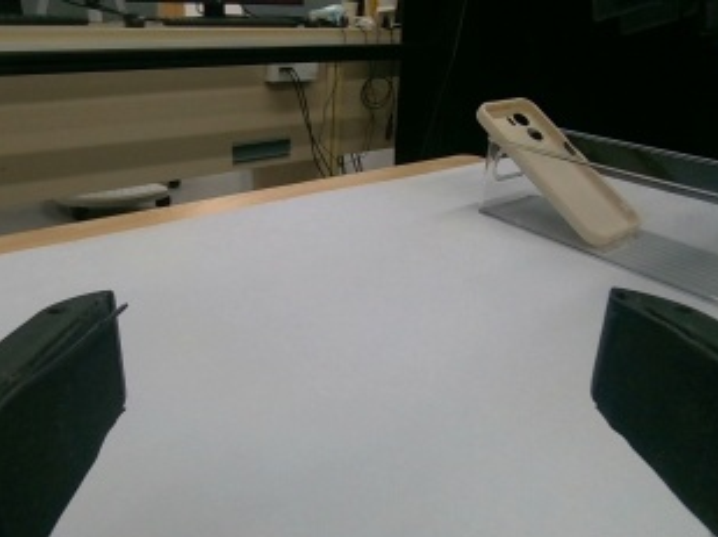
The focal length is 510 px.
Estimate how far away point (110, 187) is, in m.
1.445
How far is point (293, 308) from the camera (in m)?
0.331
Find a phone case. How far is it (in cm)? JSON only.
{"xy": [584, 198], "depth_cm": 44.2}
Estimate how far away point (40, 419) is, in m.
0.067
